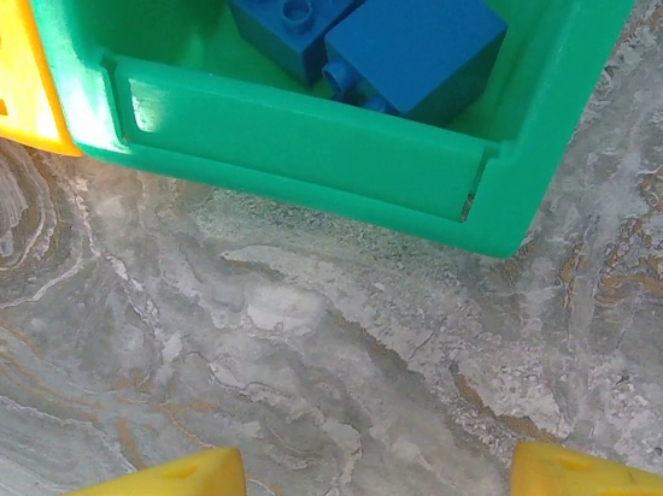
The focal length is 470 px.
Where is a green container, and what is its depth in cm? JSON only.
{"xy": [166, 93], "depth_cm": 11.3}
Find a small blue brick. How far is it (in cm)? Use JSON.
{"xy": [412, 59], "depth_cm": 12.3}
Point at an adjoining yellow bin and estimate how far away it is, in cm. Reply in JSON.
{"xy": [24, 113], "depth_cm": 12.2}
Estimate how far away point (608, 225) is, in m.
0.149
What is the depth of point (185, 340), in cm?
14.8
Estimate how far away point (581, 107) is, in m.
0.093
